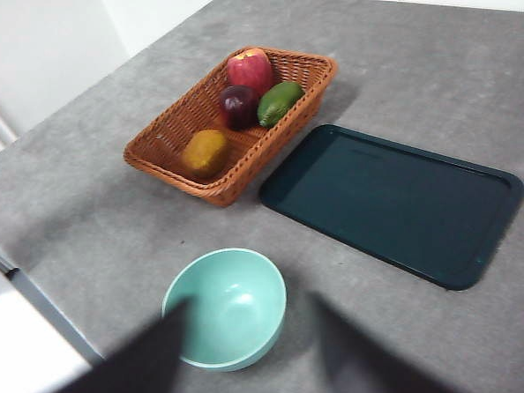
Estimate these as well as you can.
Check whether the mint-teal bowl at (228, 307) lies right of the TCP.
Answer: No.
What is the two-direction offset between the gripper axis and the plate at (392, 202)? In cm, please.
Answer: 16.4 centimeters to the right; 8.4 centimeters down.
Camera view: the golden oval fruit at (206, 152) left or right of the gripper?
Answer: Left.
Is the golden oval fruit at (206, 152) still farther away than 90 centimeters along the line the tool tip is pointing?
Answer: No.
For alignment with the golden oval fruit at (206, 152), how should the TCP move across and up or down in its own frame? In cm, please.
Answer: 5.5 centimeters to the left; 4.4 centimeters down.
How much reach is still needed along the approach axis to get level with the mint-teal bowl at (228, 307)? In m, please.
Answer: ~0.247 meters.
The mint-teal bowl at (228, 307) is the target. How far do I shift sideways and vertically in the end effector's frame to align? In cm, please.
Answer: 2.2 centimeters to the left; 17.4 centimeters down.
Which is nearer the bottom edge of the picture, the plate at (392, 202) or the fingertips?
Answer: The fingertips.
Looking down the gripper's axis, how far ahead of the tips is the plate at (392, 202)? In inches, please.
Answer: ~12.7 inches.
